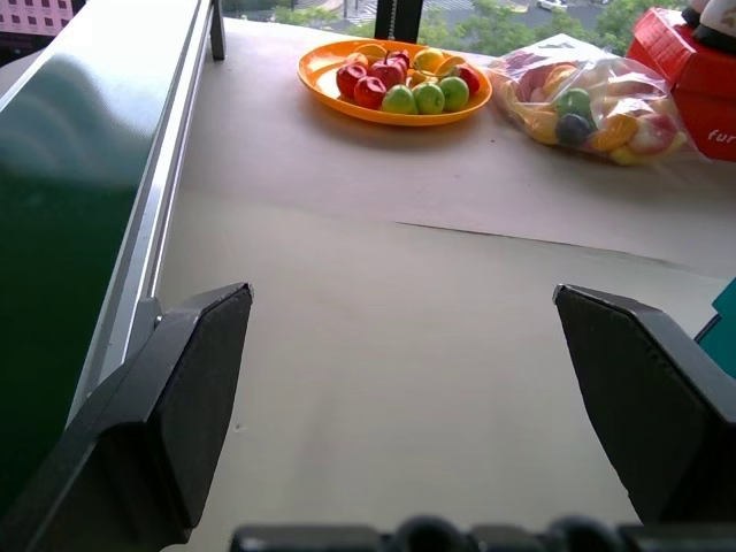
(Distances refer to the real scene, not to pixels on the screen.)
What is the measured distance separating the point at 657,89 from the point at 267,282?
37.4cm

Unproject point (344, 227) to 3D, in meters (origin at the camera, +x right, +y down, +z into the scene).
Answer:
(-0.015, -0.034, 0.295)

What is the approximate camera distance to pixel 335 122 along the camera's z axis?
0.41 m

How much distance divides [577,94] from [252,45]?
0.36 metres

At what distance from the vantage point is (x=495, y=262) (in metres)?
0.28

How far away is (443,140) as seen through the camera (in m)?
0.40

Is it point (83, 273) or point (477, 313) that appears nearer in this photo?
point (83, 273)

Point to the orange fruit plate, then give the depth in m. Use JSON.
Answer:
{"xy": [391, 86], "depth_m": 0.423}

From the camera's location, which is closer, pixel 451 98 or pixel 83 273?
pixel 83 273

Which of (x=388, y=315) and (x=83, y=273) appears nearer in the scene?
(x=83, y=273)

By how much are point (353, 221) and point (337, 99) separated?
0.15 meters

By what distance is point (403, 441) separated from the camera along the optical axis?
19.1cm

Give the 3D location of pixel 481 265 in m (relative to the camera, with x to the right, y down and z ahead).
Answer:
(0.070, -0.009, 0.282)

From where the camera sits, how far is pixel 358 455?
0.18 m

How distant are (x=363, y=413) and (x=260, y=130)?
0.27 m

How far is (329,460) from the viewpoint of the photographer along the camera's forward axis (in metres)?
0.18

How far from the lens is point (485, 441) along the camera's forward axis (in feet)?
0.64

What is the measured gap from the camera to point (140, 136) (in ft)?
0.73
